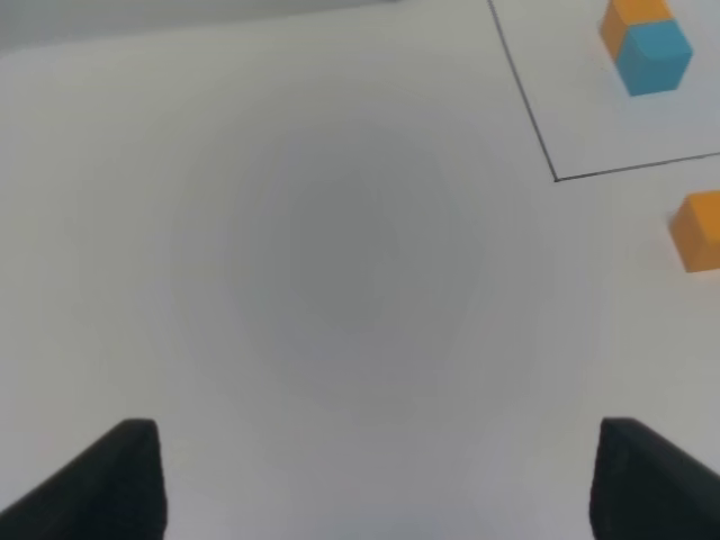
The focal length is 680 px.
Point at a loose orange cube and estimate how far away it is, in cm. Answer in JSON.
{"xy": [700, 231], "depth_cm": 44.6}
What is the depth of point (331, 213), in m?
0.505
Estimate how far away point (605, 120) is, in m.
0.535
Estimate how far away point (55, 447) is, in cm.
42.9
